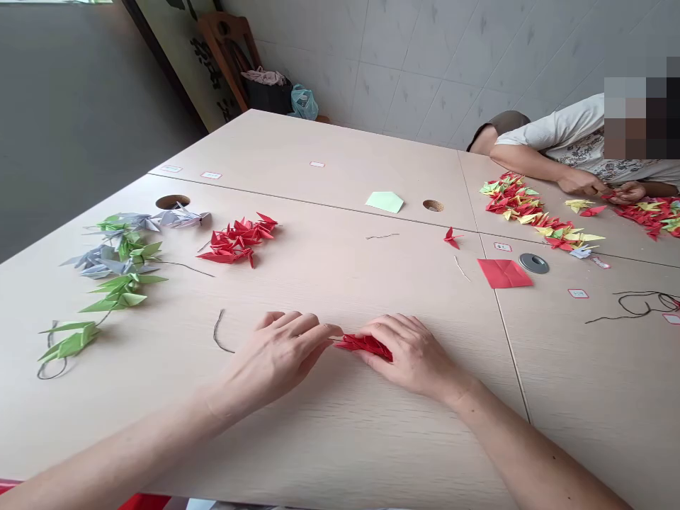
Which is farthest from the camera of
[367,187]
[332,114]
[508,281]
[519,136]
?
[332,114]

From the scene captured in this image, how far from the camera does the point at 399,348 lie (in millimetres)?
238

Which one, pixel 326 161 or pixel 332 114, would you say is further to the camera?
pixel 332 114

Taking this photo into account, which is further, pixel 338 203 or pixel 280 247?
pixel 338 203

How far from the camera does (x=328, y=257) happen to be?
1.280 feet

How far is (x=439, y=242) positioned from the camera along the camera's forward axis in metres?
0.444

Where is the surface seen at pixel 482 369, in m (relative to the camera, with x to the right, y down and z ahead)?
(0.195, 0.206, 0.286)

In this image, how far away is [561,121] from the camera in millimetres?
607

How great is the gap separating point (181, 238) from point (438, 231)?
1.595ft

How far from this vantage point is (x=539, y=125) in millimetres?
633

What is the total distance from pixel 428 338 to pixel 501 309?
0.190 m

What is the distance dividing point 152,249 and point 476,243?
58.5 centimetres

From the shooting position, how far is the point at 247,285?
346 millimetres

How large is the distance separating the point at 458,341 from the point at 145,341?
414 millimetres

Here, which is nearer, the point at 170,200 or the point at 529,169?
the point at 170,200

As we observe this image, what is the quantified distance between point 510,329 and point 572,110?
0.859 metres

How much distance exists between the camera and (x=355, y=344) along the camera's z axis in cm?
28.2

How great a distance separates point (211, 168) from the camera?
534 mm

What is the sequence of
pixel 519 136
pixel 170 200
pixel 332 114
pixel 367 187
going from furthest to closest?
pixel 332 114
pixel 519 136
pixel 367 187
pixel 170 200

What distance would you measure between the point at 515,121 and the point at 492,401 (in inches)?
40.05

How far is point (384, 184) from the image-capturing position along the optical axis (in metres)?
0.556

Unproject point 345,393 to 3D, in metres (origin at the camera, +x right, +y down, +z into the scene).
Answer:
(0.008, 0.215, 0.261)

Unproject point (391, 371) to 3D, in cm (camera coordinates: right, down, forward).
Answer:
(5.9, 17.2, 24.5)
